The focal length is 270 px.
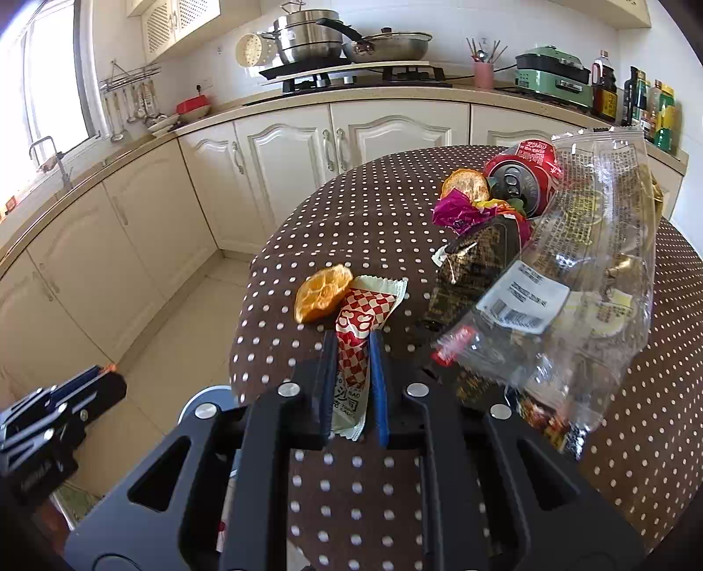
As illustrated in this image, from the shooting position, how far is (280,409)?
2.57 inches

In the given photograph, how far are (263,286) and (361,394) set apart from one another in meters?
0.101

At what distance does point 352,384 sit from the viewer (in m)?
0.108

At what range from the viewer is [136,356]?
0.921m

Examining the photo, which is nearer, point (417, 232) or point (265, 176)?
point (417, 232)

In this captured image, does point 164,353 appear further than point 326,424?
Yes

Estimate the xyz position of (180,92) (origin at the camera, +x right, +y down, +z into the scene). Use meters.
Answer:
(-1.200, -1.233, 1.287)

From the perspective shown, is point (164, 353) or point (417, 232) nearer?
point (417, 232)

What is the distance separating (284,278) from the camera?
17.4 cm

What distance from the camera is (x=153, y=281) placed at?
1.008 meters

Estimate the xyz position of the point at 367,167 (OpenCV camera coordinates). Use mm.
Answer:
(17, -130, 325)

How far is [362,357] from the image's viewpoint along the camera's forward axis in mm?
115

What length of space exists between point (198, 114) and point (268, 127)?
99.5 cm

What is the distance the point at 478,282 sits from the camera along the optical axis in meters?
0.141

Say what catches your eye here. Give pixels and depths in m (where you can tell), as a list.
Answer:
- red can (523, 175): 0.183 m
- dark wrapper (475, 259): 0.143 m
- dotted tablecloth (351, 229): 0.213 m
- red-checked snack wrapper (364, 316): 0.129 m
- magenta wrapper (457, 211): 0.167 m
- clear plastic bag (584, 264)

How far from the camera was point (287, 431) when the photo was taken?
0.062 m

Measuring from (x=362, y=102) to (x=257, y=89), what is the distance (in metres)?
1.012

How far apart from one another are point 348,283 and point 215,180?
119.0 centimetres
